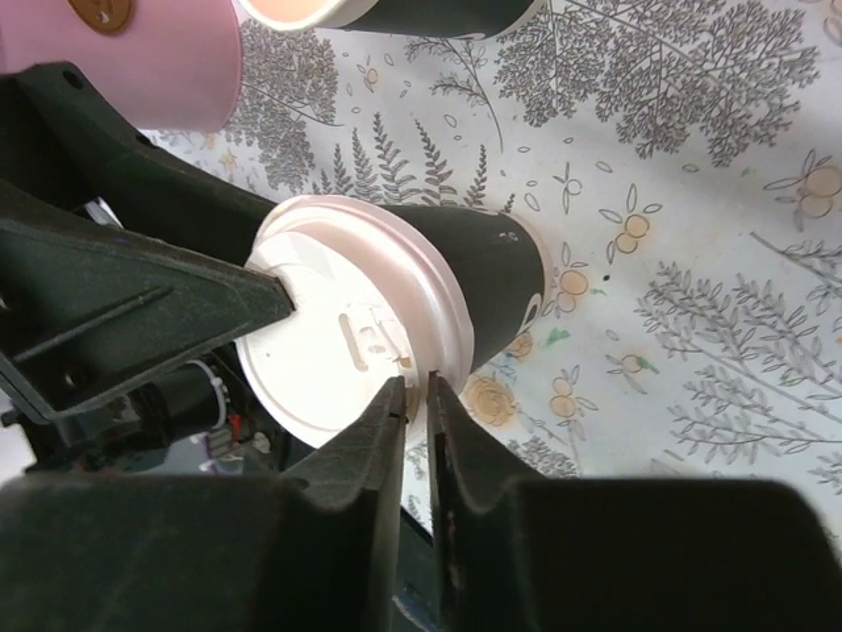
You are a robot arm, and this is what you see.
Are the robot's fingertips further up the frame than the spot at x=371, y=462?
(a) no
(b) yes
b
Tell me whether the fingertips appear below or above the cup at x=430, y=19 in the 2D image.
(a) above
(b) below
b
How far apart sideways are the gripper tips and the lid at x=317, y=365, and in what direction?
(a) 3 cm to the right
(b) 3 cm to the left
b
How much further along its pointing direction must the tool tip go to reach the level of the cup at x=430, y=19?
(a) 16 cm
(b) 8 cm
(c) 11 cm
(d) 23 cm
c
